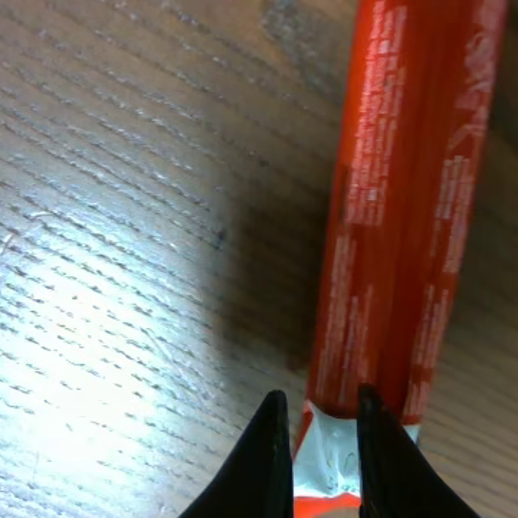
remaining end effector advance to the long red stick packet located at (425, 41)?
2.1 cm

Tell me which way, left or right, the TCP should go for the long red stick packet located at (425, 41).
right

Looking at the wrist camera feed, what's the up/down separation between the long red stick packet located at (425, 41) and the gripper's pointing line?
up by 7.2 cm

